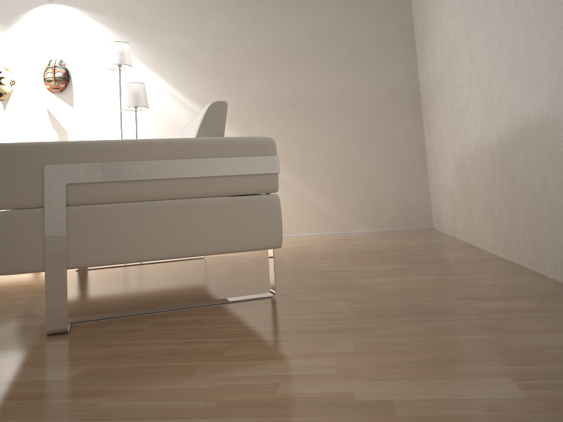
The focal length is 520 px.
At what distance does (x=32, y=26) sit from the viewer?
4.70 metres

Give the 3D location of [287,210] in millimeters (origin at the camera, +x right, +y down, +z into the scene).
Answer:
(48, -7, 4500)

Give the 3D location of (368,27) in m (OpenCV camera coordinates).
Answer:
(0.76, -1.60, 4.35)

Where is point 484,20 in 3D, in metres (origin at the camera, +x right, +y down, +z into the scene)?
(0.97, -0.90, 2.38)

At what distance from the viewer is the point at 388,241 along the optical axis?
360 cm

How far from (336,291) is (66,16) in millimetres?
4077

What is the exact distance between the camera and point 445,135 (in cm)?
354

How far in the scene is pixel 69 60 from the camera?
4.67m

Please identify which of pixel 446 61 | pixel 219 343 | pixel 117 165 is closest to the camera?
pixel 219 343

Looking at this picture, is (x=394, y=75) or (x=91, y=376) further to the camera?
(x=394, y=75)

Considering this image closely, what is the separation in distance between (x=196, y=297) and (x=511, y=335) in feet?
3.74

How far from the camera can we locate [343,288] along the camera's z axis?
6.64 ft

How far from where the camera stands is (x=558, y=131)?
1.74 meters

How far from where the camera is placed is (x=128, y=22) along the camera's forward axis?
181 inches

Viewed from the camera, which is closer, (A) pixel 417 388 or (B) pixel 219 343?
(A) pixel 417 388

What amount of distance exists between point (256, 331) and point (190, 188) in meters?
0.51

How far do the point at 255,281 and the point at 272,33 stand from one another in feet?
9.28

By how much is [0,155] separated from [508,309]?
1.56 metres

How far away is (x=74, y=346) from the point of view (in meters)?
1.46

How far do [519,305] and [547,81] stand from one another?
0.78 m

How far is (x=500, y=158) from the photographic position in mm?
2390

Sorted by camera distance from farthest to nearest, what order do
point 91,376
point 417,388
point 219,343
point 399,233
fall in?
1. point 399,233
2. point 219,343
3. point 91,376
4. point 417,388

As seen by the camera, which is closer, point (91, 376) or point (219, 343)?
point (91, 376)
